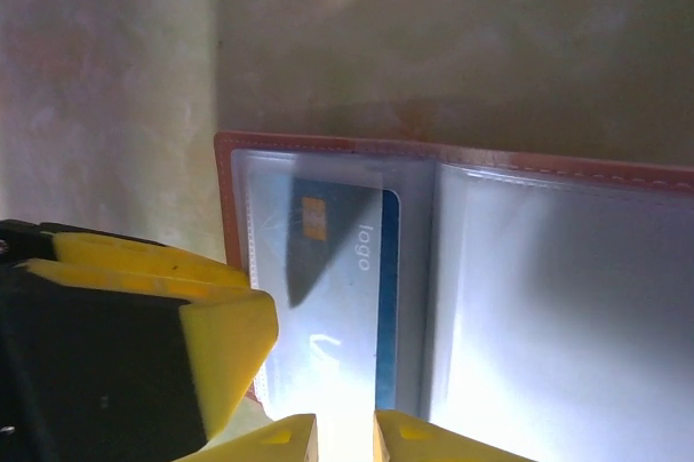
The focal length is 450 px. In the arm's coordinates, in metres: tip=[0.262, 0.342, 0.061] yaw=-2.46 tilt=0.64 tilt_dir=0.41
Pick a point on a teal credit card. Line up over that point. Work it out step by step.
Teal credit card: at (345, 283)
Going straight down, the gripper lands at: (412, 370)
Error right in the picture ≈ -0.019 m
Error up in the picture ≈ 0.022 m
Picture right, in the arm's axes = (cos(yaw), sin(yaw)) = (cos(-2.46), sin(-2.46)) = (-0.777, -0.630)
Picture up, in the arm's axes = (-sin(yaw), cos(yaw)) = (0.630, -0.777)
Move = error right × picture right + error up × picture up = -0.019 × (-0.777, -0.630) + 0.022 × (0.630, -0.777) = (0.029, -0.005) m
Goal = tip + move = (0.262, 0.342) + (0.029, -0.005) = (0.291, 0.337) m
Distance to move = √(0.029² + (-0.005)²) = 0.029 m
Lined up before the move (within 0.02 m)? 0.029 ≥ 0.02, so no
